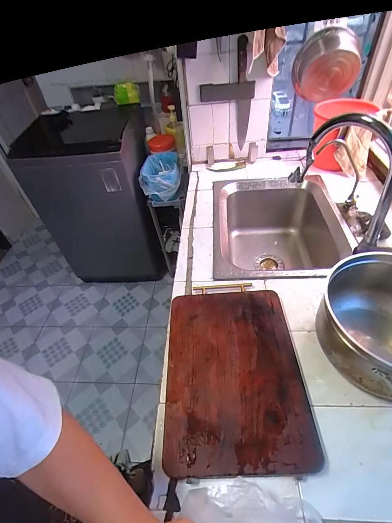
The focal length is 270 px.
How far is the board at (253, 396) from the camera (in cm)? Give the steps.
Edge pixels: (243, 291), (242, 476)
Actual size ≈ 36.5 cm
Apparent size = sqrt((243 - 242)^2 + (476 - 291)^2) = 185 px
Distance from the camera = focal length * actual size / apparent size = 270 * 36.5 / 185 = 53.3 cm
